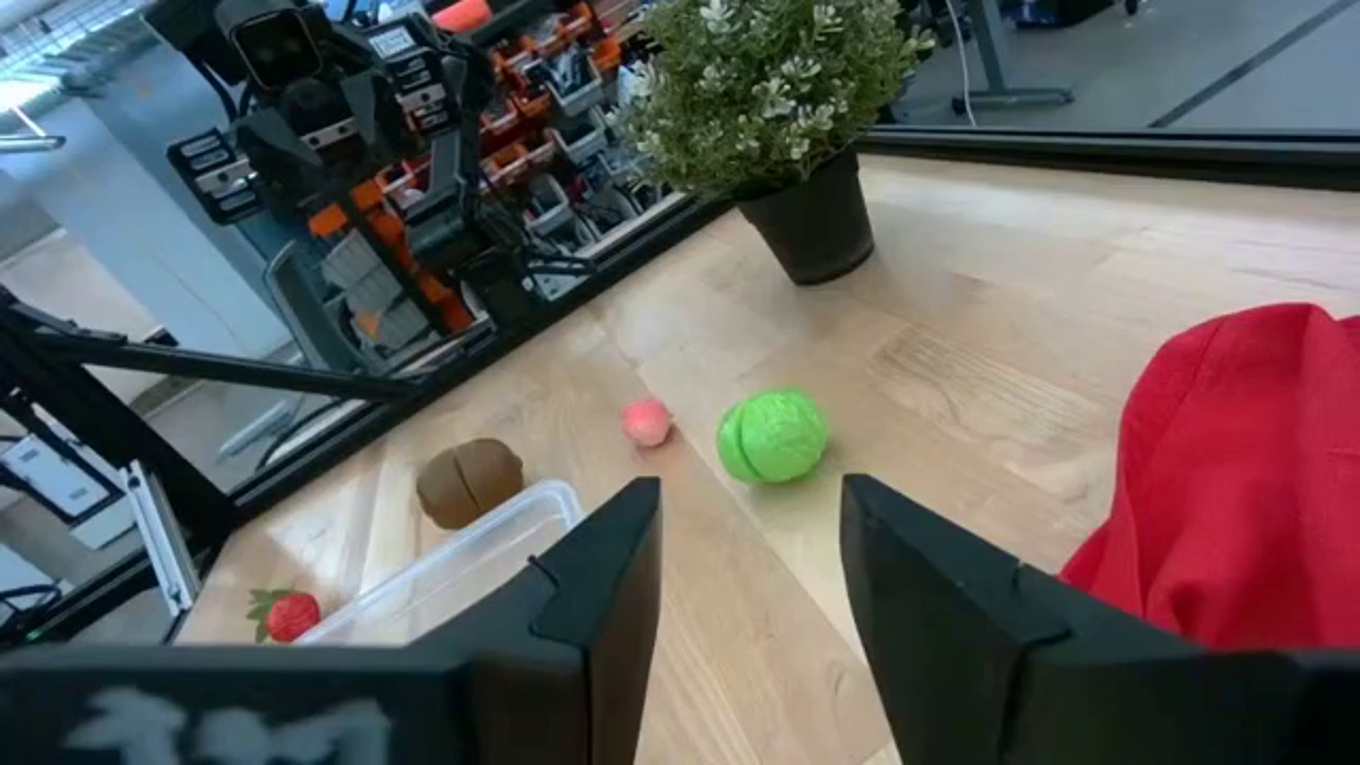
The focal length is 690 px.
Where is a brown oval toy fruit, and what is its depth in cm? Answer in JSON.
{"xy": [470, 479], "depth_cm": 42.6}
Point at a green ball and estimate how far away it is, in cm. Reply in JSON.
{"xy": [772, 432], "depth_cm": 31.3}
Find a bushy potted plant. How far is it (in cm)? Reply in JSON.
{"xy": [772, 77], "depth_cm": 37.6}
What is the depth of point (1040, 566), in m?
0.234
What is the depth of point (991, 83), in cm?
333.0
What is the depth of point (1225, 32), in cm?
266.1
